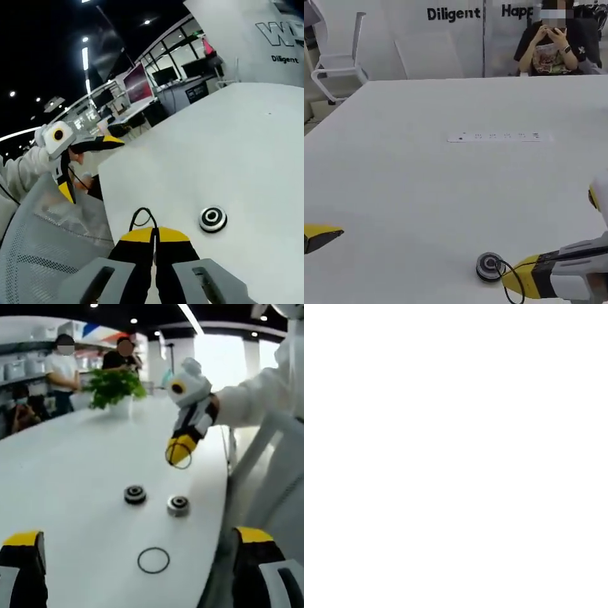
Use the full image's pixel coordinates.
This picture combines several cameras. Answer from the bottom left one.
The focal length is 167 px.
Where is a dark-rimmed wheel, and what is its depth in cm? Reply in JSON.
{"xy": [136, 494], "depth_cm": 30.5}
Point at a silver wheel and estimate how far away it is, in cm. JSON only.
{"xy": [177, 505], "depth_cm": 26.8}
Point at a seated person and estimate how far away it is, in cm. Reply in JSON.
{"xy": [23, 407], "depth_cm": 139.7}
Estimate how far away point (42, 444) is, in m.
0.653
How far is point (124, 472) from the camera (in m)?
0.410
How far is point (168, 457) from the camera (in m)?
0.259
